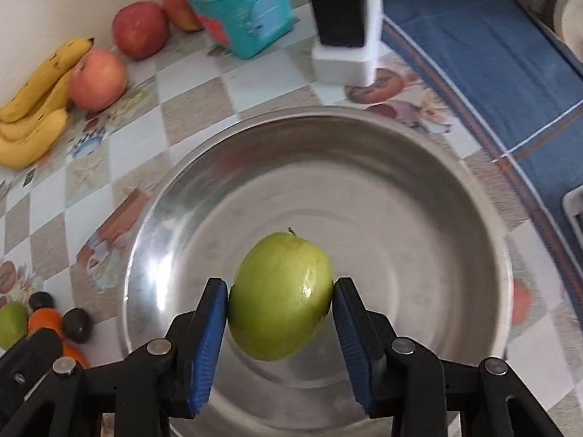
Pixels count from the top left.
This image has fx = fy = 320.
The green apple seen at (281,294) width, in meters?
0.036 meters
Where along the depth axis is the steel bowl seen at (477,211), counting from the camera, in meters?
0.152 meters
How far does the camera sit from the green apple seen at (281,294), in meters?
0.102 meters
